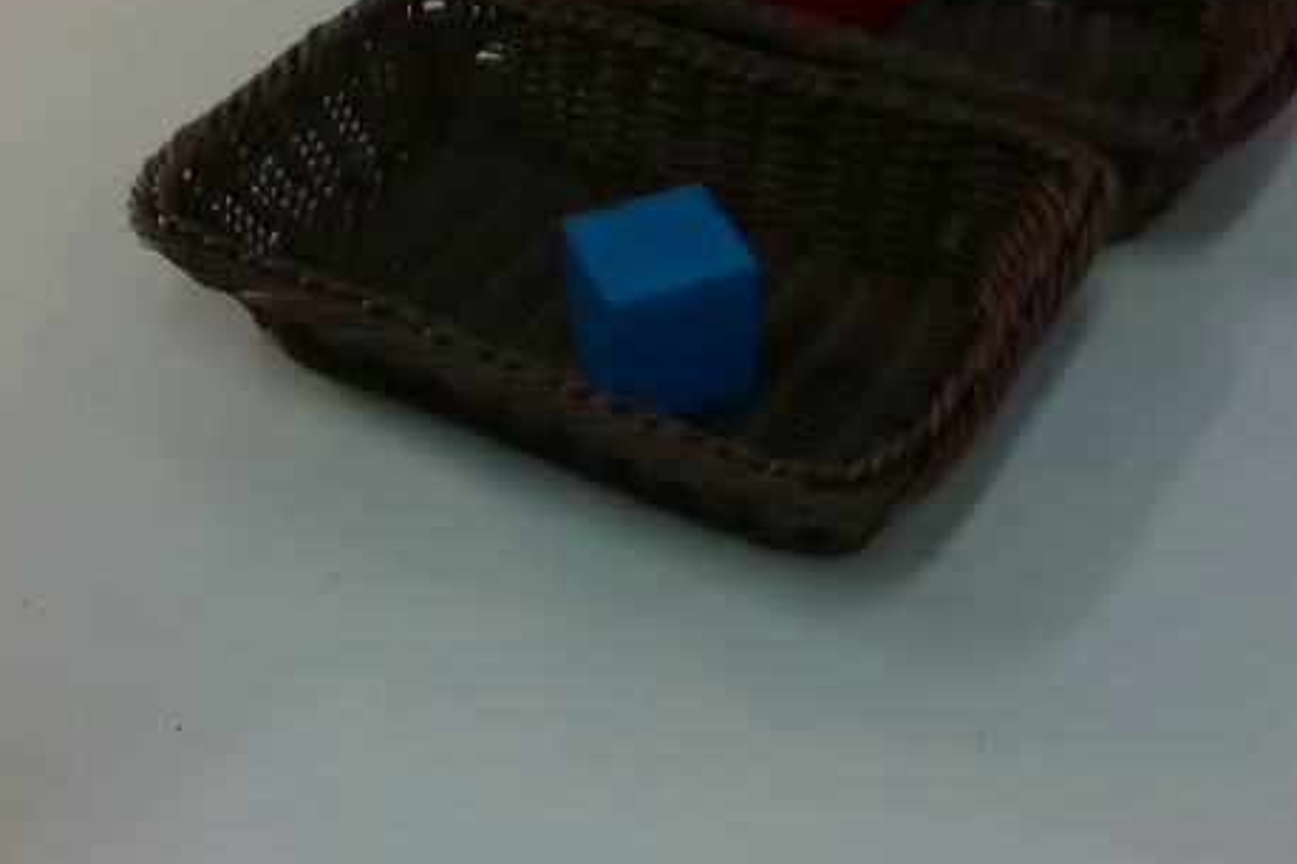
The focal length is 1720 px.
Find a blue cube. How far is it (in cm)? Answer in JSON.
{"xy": [664, 276], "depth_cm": 53.1}
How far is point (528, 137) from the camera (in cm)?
66.5
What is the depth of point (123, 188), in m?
0.690
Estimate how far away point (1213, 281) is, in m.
0.618
